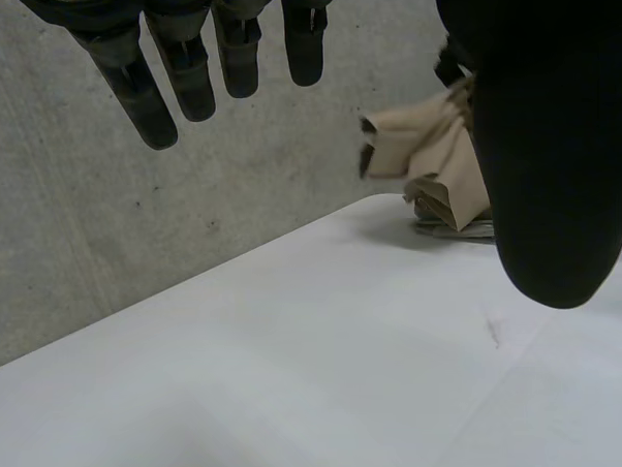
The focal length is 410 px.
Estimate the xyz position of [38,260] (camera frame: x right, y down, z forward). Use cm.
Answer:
(-38.6, 3.9, 57.8)

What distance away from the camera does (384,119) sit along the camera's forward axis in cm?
57.7

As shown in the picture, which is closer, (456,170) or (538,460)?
(538,460)

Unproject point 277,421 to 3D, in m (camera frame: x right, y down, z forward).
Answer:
(-0.028, 0.160, 0.342)

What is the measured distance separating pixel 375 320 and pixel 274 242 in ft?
1.312

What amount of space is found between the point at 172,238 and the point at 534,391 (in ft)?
1.900

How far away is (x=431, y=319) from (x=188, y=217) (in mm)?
460

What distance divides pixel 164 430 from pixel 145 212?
1.300 ft

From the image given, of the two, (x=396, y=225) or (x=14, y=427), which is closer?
(x=14, y=427)

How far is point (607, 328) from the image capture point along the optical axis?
367mm

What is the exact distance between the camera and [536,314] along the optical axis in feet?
1.339

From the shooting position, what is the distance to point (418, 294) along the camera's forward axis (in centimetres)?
49.3

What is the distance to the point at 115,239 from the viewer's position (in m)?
0.642

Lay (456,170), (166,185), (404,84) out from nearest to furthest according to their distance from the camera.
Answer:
(456,170) → (166,185) → (404,84)

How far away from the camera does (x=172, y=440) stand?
347mm

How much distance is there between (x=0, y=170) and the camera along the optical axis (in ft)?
1.769

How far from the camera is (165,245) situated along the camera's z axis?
69.5 centimetres

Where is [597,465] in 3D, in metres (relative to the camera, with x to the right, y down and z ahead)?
(0.180, 0.146, 0.248)

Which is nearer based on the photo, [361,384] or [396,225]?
[361,384]

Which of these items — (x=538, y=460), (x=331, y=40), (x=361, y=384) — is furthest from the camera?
(x=331, y=40)

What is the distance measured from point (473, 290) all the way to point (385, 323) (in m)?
0.118

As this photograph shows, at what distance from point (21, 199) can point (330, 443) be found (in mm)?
522

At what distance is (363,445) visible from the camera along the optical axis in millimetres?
300
